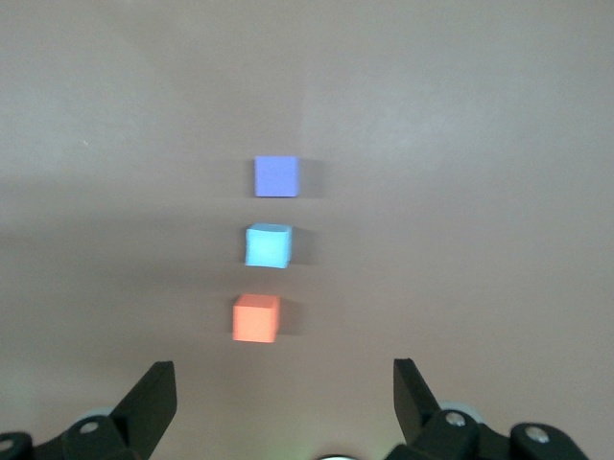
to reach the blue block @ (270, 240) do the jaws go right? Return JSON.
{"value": false}
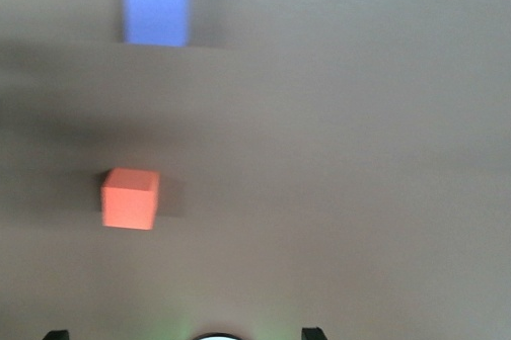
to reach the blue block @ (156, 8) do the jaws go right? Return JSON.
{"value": false}
